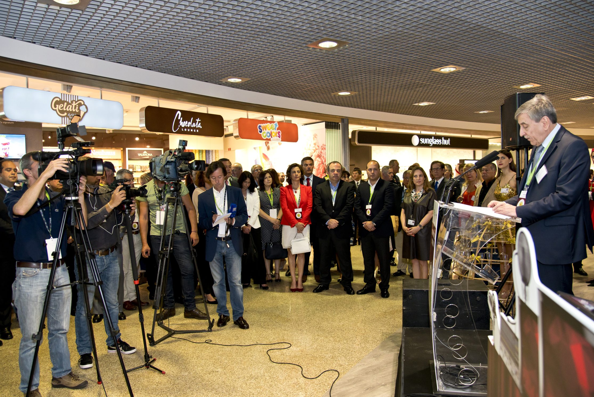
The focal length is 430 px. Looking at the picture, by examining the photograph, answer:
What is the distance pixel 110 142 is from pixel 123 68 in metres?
6.24

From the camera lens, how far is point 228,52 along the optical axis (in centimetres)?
500

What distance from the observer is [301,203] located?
554 cm

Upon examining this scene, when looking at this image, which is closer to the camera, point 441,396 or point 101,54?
point 441,396

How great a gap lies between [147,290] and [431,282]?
15.2ft

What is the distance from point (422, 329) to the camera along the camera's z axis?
321 centimetres

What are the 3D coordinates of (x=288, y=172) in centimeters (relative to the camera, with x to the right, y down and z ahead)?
(-11, -34, 568)

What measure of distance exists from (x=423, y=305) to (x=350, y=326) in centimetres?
115

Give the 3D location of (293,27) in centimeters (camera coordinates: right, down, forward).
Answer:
(-3, -170, 426)

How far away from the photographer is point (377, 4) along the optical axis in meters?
3.79

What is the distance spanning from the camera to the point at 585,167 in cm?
222

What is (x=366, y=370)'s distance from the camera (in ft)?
10.6

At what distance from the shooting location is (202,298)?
4264 mm

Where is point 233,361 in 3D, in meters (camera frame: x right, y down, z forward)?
(-0.51, 1.32, 3.42)

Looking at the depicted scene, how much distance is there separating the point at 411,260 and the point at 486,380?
3535 mm

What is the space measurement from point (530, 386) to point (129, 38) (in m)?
4.71

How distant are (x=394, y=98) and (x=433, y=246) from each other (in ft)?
19.9

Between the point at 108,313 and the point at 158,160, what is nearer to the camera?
the point at 108,313

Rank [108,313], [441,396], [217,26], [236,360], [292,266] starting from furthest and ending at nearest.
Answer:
1. [292,266]
2. [217,26]
3. [236,360]
4. [108,313]
5. [441,396]

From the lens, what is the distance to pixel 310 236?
21.0ft

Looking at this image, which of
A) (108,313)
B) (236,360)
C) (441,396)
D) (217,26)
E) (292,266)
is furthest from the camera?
(292,266)

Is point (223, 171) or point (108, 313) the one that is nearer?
point (108, 313)

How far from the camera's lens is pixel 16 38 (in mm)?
4261
